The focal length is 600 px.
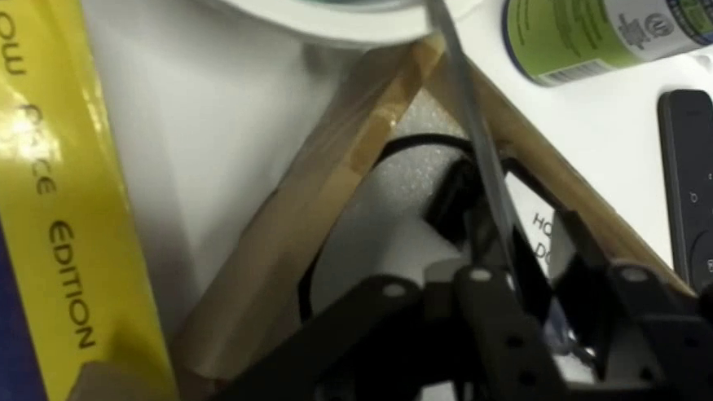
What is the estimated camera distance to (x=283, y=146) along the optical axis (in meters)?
0.204

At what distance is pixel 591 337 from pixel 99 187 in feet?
0.374

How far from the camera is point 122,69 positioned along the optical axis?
0.181 meters

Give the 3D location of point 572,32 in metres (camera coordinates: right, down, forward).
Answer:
(0.083, -0.065, 0.223)

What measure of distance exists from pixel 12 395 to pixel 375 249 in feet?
0.344

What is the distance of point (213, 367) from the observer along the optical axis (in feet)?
0.480

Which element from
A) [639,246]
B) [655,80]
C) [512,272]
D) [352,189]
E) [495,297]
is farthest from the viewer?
[655,80]

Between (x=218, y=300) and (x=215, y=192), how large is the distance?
37 mm

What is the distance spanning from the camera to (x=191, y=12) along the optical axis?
0.191 metres

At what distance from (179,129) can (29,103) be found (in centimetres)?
6.1

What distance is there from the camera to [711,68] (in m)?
0.337

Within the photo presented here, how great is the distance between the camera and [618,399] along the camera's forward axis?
0.091m

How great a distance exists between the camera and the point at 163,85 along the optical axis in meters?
0.186

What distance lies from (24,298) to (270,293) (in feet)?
0.171

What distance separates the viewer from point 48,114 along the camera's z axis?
130 mm

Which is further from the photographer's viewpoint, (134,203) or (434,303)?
(134,203)

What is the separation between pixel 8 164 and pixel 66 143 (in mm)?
11

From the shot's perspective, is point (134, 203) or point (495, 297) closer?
point (495, 297)

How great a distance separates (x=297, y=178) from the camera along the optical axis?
0.188m

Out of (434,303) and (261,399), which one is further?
(434,303)

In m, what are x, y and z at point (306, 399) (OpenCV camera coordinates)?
(-0.007, 0.030, 0.092)

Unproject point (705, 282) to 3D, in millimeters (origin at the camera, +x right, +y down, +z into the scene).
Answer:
(191, 45, 313)

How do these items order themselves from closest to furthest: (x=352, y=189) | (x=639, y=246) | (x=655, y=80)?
(x=352, y=189) < (x=639, y=246) < (x=655, y=80)
